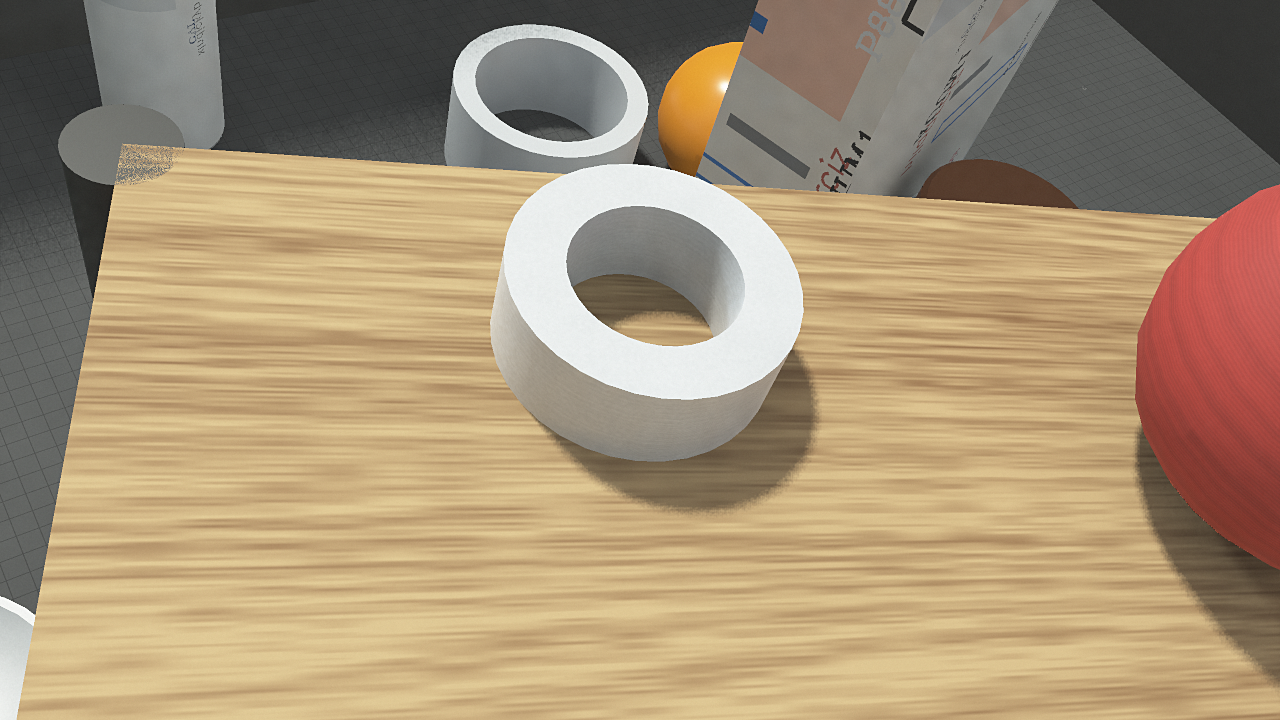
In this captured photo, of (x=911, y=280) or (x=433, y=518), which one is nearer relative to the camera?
(x=433, y=518)

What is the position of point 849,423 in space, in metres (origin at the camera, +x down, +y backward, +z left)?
(0.012, -0.216, -0.039)

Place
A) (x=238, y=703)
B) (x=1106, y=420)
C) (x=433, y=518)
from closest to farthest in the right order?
(x=238, y=703) → (x=433, y=518) → (x=1106, y=420)

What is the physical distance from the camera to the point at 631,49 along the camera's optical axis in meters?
0.68

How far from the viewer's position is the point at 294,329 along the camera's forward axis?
20.1cm

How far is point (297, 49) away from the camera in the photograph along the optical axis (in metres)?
0.62

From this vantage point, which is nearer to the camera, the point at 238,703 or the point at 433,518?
the point at 238,703

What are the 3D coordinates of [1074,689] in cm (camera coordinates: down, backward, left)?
(5.5, -19.3, -7.2)

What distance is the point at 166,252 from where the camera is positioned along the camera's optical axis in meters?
0.20

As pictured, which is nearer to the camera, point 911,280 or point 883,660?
point 883,660

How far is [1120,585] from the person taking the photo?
20.8cm

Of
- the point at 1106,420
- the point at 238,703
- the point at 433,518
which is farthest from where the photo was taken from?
the point at 1106,420

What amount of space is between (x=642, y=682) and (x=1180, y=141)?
698 millimetres

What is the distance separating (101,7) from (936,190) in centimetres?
34.8

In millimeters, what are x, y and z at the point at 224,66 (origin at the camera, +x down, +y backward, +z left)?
(-151, -598, 214)

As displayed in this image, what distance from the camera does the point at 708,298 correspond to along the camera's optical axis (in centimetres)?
22.0

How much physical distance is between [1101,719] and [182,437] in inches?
6.12

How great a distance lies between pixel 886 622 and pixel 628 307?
7.4 centimetres

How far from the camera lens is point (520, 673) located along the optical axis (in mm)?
173

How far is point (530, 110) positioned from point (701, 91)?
0.11 m

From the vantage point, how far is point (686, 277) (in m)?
0.22

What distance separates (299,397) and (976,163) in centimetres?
33.8

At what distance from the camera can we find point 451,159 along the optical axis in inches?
22.91
